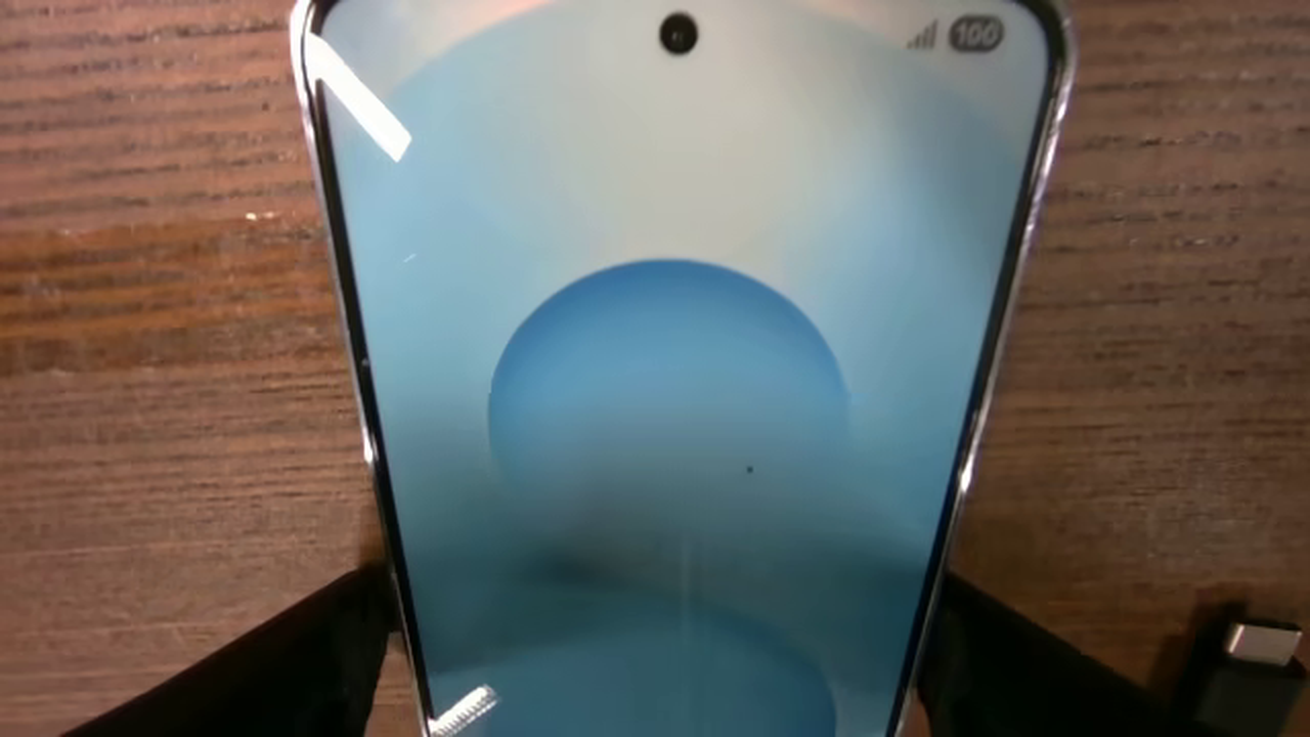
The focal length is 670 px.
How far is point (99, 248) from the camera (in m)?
0.077
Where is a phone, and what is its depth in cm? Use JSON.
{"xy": [680, 203], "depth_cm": 6.6}
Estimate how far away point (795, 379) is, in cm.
7.3
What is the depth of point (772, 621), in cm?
8.5
